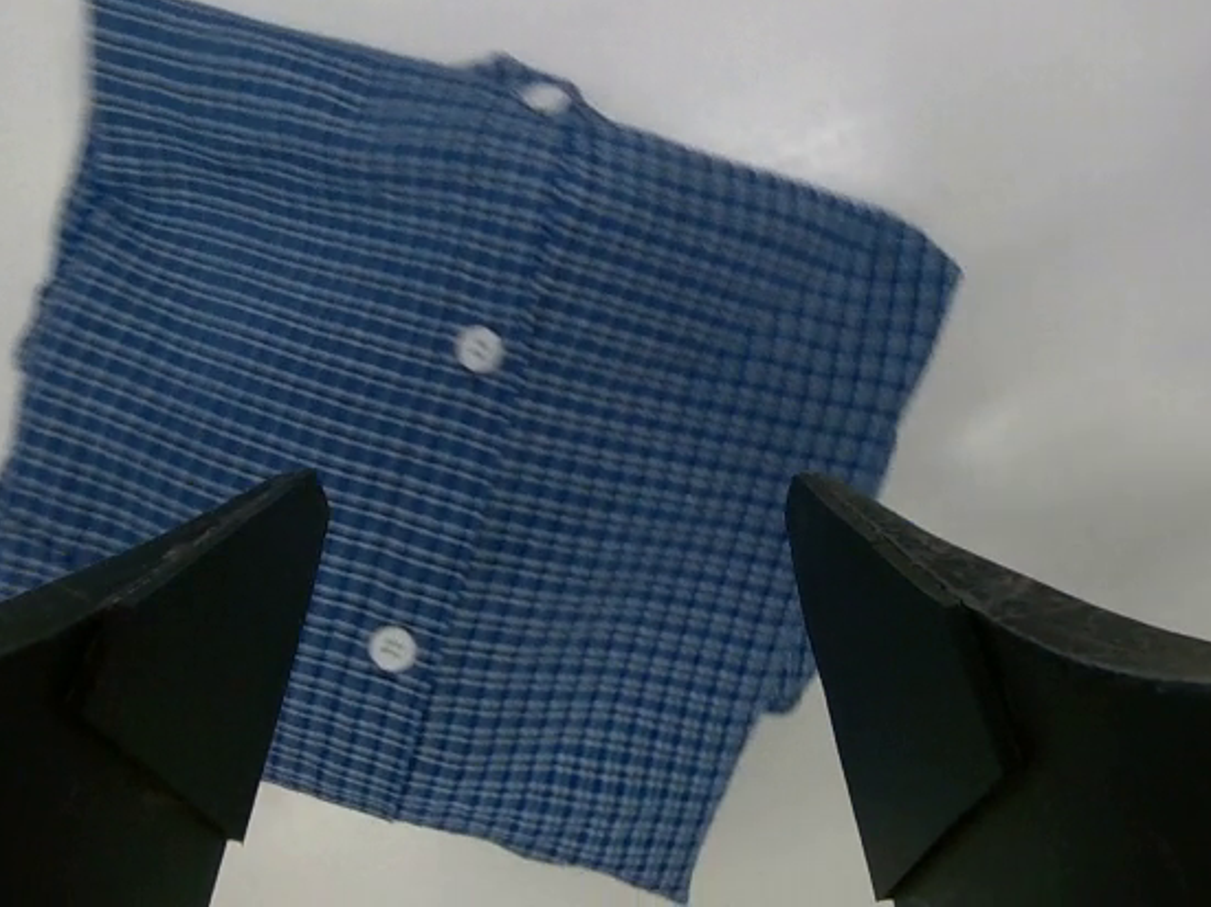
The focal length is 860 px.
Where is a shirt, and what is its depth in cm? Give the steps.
Pixel: (552, 341)
Edges: (280, 782), (542, 73)
Size in pixels = √((542 − 280)² + (782 − 73)²) = 756 px
Physical size ≈ 23.8 cm
Depth = focal length × physical size ÷ size in pixels = 860 × 23.8 ÷ 756 = 27.1 cm
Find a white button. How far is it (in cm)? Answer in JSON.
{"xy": [392, 644], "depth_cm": 25.1}
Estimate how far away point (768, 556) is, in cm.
27.6
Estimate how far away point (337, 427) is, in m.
0.25
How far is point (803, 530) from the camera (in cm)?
14.1
